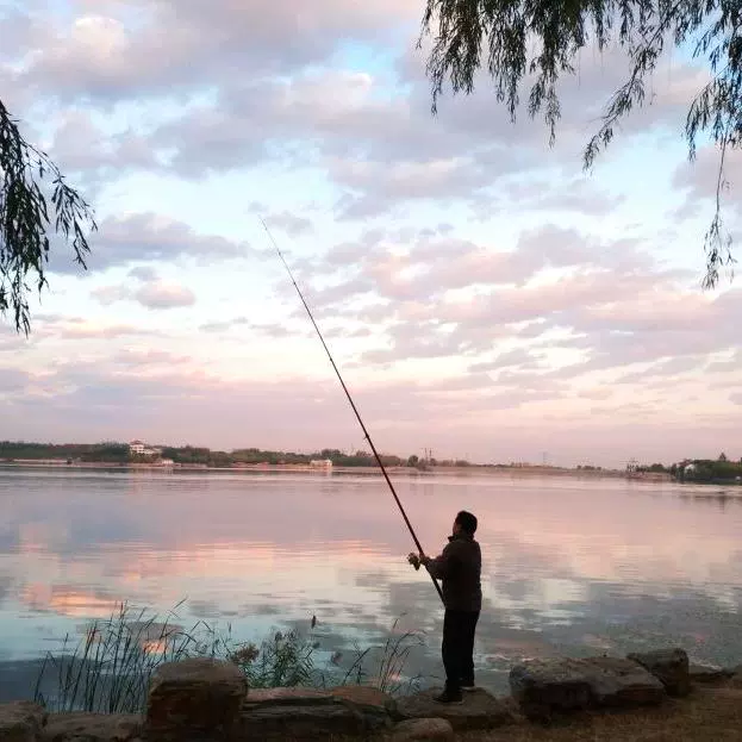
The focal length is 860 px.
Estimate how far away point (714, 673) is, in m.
7.469
